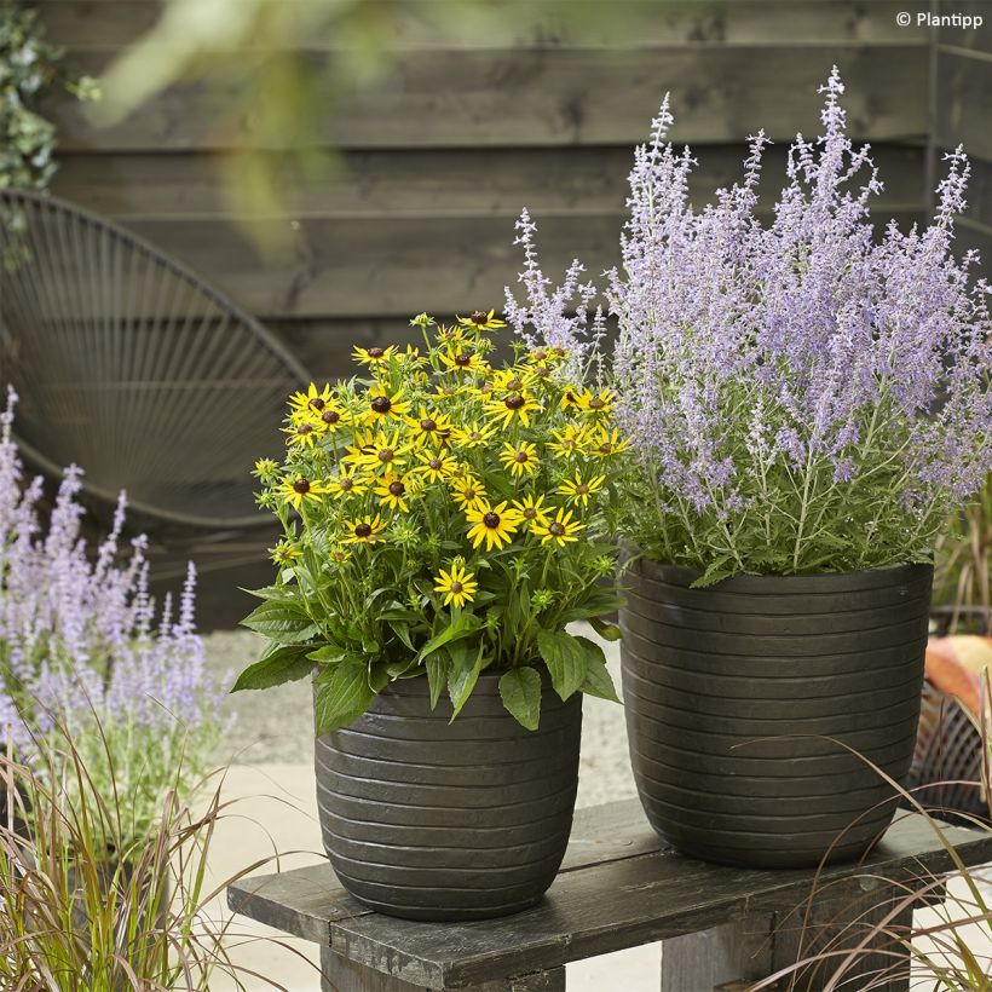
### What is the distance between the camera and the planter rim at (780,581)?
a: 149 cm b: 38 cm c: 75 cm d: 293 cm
d

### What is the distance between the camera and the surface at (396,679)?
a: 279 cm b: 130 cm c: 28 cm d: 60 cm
a

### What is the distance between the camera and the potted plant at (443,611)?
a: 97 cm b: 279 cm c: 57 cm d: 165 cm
b

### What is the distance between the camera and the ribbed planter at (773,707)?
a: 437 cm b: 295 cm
b

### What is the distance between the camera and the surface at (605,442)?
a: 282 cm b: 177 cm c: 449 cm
a

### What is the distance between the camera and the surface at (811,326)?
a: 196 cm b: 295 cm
b

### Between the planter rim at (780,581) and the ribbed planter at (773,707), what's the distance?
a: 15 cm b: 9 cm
a

